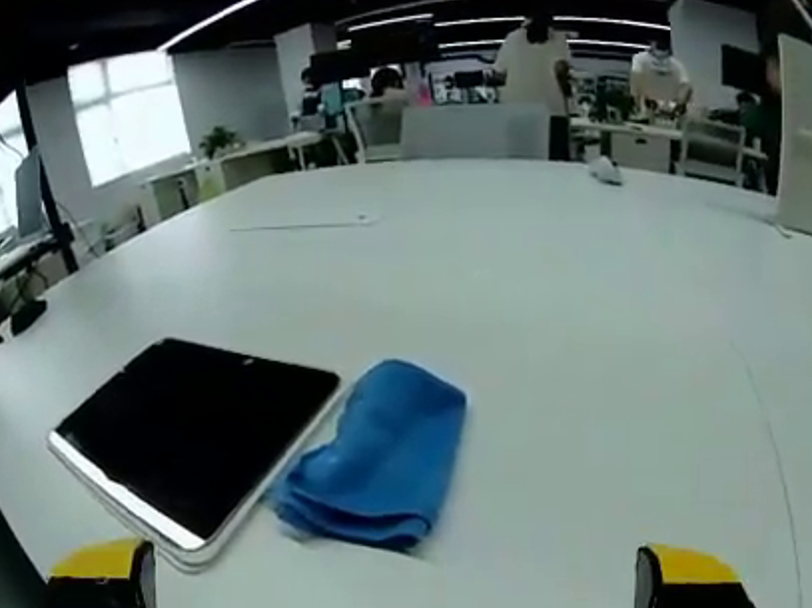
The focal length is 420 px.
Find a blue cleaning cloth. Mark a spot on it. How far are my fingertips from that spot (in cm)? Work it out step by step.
Where the fingertips would meet: pixel (410, 532), depth ≈ 12.8 cm
Blue cleaning cloth: pixel (372, 487), depth ≈ 19.1 cm
Forward = object depth - fingertip depth = 19.1 - 12.8 = 6.3 cm
Right of the fingertips ≈ -1.3 cm
Down from the fingertips ≈ 0.4 cm
Distance = √(forward² + right² + down²) = √(6.3² + (-1.3)² + 0.4²) = 6.4 cm
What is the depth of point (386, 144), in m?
2.13
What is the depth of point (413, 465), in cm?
20.3
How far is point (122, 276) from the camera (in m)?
0.65
